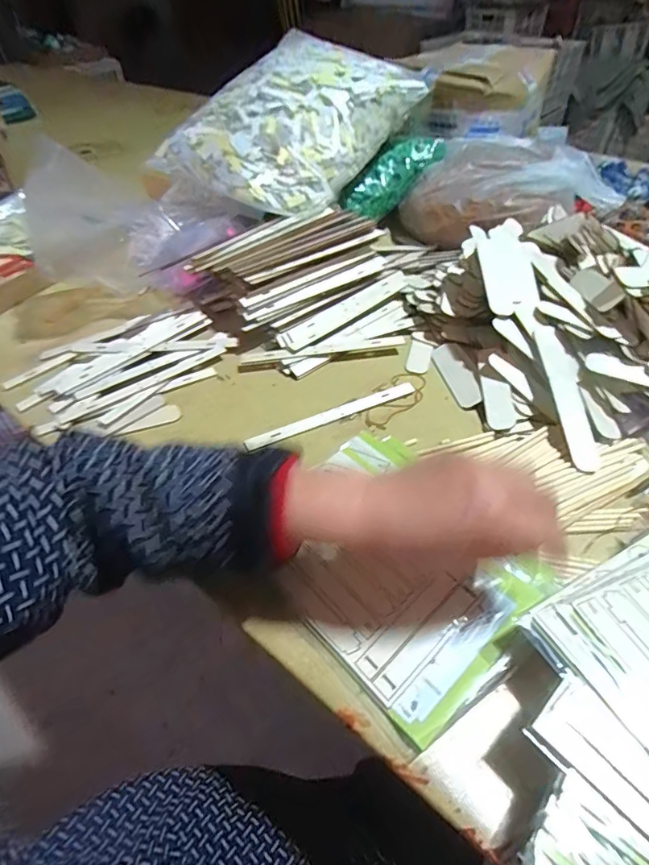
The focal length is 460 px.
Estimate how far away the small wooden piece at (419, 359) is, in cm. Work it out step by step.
Edge pixels: (423, 341), (415, 374)
Actual span ~ 4.2 cm
Span in pixels = sqrt((423 - 415)**2 + (374 - 341)**2) = 34 px
Depth = focal length * actual span / span in pixels = 460 * 4.2 / 34 = 56.8 cm
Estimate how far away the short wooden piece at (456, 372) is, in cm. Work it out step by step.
Edge pixels: (442, 344), (477, 406)
Actual span ~ 8.2 cm
Span in pixels = sqrt((477 - 442)**2 + (406 - 344)**2) = 71 px
Depth = focal length * actual span / span in pixels = 460 * 8.2 / 71 = 53.1 cm
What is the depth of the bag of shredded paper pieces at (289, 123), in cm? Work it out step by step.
Edge pixels: (149, 165), (429, 88)
Actual span ~ 41.8 cm
Span in pixels = sqrt((429 - 149)**2 + (165 - 88)**2) = 290 px
Depth = focal length * actual span / span in pixels = 460 * 41.8 / 290 = 66.3 cm
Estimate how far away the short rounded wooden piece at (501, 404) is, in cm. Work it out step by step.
Edge pixels: (492, 378), (501, 431)
Actual span ~ 5.8 cm
Span in pixels = sqrt((501 - 492)**2 + (431 - 378)**2) = 54 px
Depth = focal length * actual span / span in pixels = 460 * 5.8 / 54 = 49.4 cm
